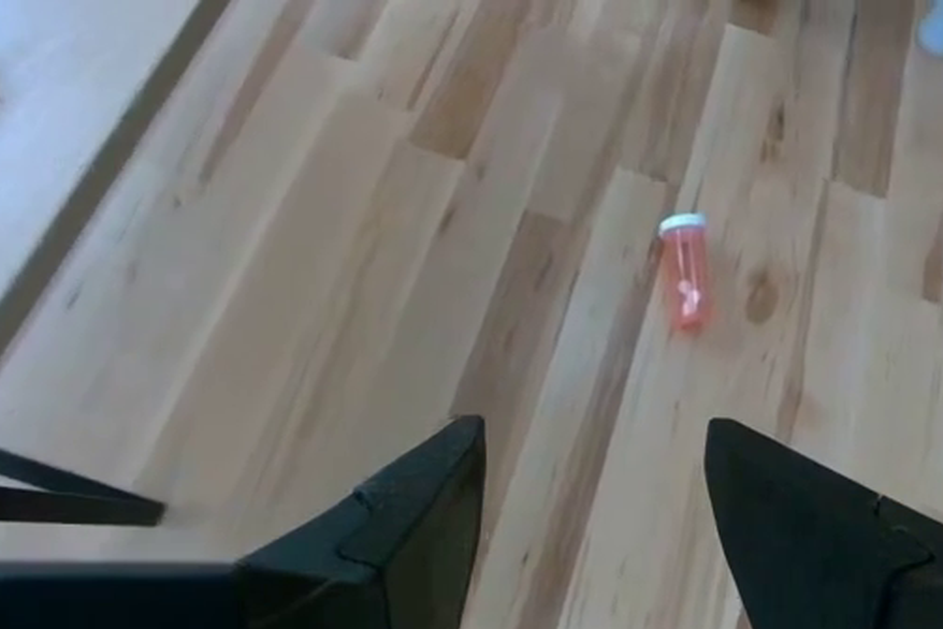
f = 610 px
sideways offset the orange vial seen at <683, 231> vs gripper Right 2.5 inches.
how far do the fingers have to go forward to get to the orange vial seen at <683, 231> 9.9 inches.
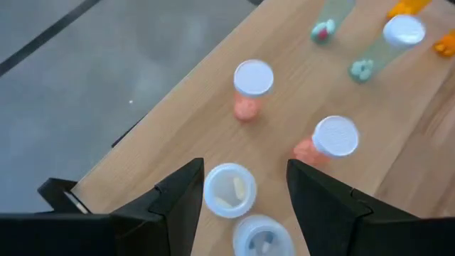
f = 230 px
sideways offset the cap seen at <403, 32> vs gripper Right 4.7 inches.
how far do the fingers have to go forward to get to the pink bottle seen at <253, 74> 2.4 inches.
